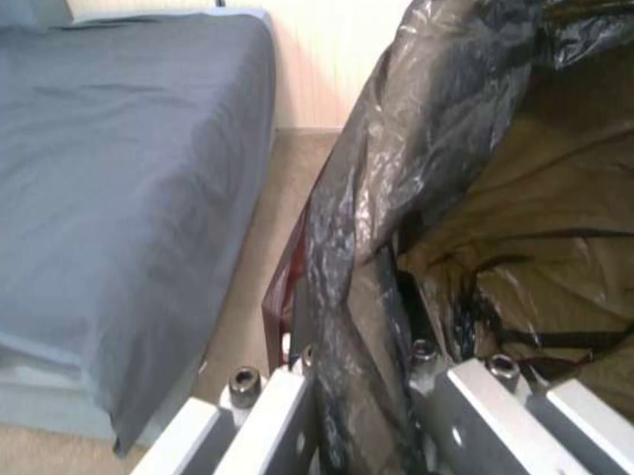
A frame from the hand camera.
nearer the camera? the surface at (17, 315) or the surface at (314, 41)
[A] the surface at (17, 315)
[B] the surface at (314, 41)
[A] the surface at (17, 315)
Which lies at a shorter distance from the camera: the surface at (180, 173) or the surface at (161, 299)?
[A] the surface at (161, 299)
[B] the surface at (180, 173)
[A] the surface at (161, 299)
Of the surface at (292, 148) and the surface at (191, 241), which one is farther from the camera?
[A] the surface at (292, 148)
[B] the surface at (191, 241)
[A] the surface at (292, 148)
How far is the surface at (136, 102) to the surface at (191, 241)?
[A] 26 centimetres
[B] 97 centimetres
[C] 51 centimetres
[A] 26 centimetres
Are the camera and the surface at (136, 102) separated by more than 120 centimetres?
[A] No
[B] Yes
[A] No
